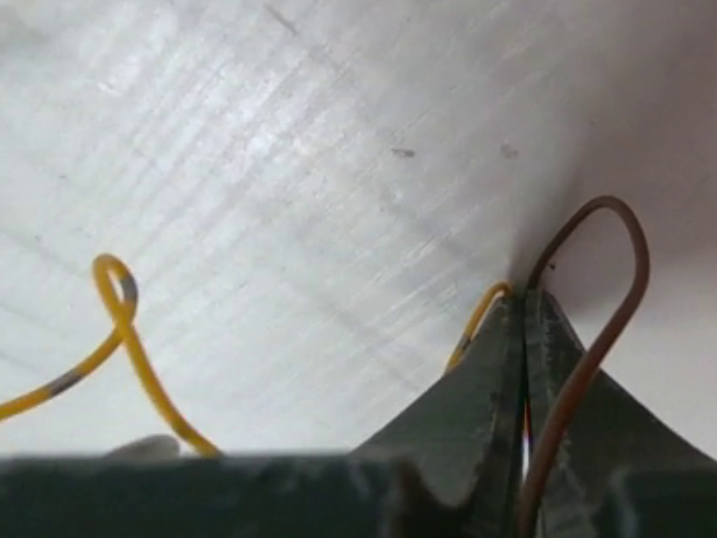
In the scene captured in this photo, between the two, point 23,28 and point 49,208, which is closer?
point 23,28

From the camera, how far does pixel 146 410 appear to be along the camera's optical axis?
0.208m

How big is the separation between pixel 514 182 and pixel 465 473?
6.7cm

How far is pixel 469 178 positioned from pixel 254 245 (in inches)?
1.78

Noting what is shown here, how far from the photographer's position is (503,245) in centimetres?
14.0

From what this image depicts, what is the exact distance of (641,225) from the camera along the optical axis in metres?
0.129

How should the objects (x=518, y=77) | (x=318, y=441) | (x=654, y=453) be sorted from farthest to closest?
(x=318, y=441) → (x=518, y=77) → (x=654, y=453)

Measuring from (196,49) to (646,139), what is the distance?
0.069 meters

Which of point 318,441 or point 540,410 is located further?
point 318,441

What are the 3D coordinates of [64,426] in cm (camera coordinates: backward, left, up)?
(-22.4, 7.1, -3.9)

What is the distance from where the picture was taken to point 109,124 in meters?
0.142

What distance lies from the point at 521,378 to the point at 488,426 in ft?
0.064

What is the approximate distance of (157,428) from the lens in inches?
8.41

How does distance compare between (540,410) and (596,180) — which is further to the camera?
(596,180)

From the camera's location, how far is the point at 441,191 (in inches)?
5.29

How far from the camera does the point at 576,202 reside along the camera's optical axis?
0.129 m

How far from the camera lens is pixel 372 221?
0.470 ft

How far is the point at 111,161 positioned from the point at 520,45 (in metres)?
0.075

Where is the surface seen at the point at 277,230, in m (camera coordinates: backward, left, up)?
(-0.151, 0.014, 0.007)

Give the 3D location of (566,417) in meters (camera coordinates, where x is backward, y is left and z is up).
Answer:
(-0.086, -0.023, -0.016)

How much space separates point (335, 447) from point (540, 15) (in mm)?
127

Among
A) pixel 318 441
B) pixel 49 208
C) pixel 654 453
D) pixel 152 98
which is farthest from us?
pixel 318 441

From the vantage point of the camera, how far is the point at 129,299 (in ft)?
0.580
